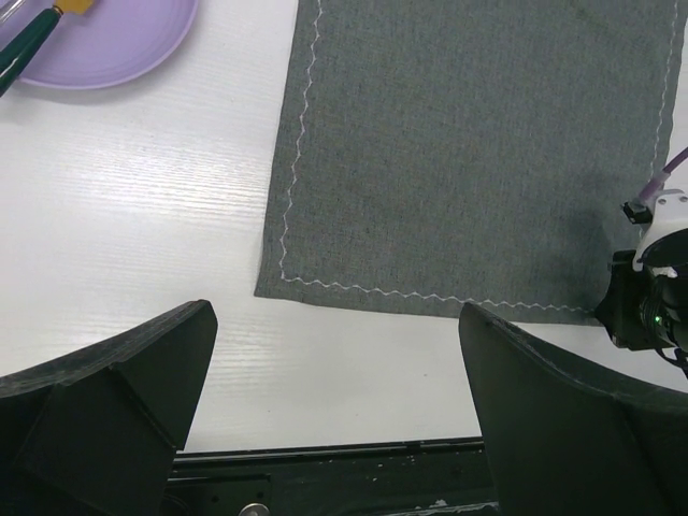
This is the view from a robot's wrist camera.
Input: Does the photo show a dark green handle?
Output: yes
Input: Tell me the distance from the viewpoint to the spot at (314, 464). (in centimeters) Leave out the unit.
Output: 40.8
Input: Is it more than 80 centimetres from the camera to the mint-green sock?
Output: no mint-green sock visible
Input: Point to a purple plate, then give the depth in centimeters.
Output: (109, 44), 32.9 centimetres
